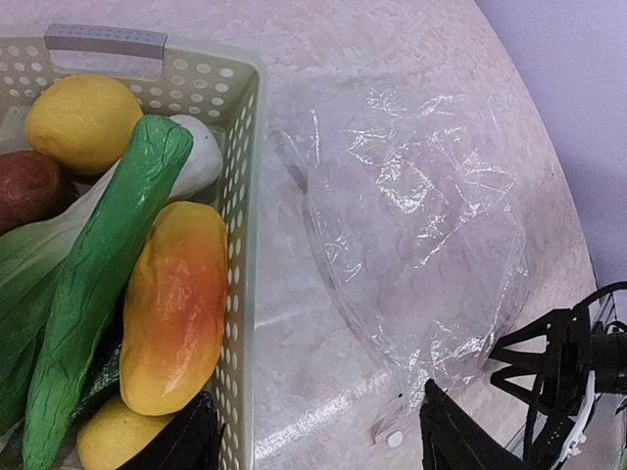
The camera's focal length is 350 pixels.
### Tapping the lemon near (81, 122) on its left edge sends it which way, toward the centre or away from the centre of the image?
toward the centre

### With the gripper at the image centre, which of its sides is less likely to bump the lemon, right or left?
right

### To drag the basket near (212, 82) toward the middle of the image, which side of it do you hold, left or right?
right

